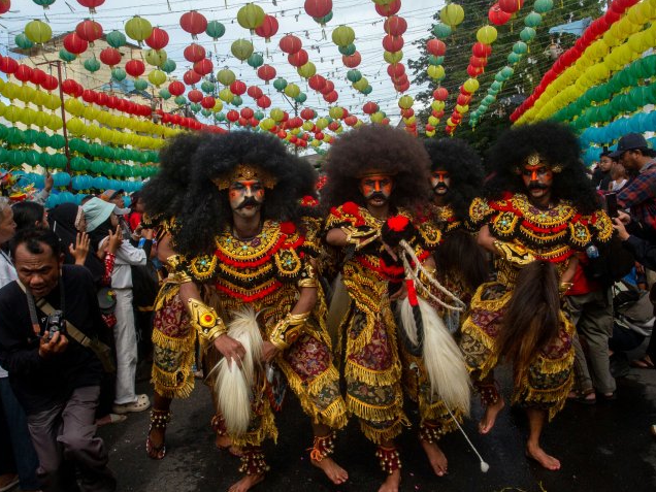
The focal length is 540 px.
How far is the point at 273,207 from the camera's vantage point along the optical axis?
3.64 metres

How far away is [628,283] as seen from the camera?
17.0 feet

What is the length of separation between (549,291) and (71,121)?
13.0 metres

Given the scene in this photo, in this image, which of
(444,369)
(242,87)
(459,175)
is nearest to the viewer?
(444,369)

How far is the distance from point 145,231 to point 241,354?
232cm

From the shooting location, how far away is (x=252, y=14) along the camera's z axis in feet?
27.3

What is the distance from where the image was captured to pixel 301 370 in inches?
138

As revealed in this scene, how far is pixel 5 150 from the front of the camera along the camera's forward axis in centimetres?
1136

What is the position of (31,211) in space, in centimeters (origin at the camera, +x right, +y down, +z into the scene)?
(-214, -25, 407)

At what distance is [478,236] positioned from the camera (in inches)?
153

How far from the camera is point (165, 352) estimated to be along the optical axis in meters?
3.92

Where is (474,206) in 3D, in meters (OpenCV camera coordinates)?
(1.13, -0.30, 4.04)

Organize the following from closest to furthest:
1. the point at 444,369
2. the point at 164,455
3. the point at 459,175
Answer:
1. the point at 444,369
2. the point at 164,455
3. the point at 459,175

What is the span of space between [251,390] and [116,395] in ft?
7.41

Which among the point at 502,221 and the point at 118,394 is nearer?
the point at 502,221

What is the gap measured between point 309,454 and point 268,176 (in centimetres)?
196

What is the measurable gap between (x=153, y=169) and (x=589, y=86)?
544 inches

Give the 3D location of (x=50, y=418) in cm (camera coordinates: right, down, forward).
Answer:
(-157, 97, 322)

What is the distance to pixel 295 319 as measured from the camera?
336 centimetres

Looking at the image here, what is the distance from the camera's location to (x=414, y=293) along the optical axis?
348cm

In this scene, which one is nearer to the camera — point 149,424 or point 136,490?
point 136,490

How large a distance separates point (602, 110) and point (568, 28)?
4.77 m

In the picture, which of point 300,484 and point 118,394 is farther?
point 118,394
